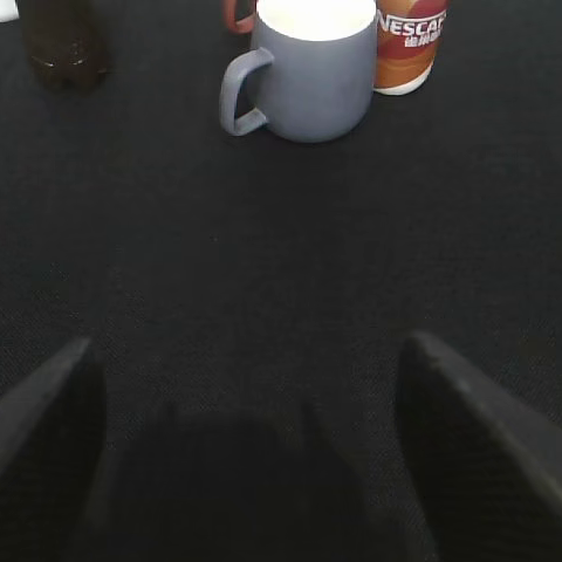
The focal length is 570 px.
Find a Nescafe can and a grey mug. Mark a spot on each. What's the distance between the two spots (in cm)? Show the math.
Nescafe can: pixel (409, 48), depth ≈ 36.5 cm
Grey mug: pixel (309, 70), depth ≈ 32.9 cm
Gap across the image ≈ 7.0 cm
Depth gap = 36.5 - 32.9 = 3.6 cm
Straight-line distance = √(gap across the image² + depth gap²) = √(7.0² + 3.6²) = 7.9 cm
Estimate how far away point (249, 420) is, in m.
0.26
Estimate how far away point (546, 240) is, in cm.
31.8
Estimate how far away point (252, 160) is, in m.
0.36
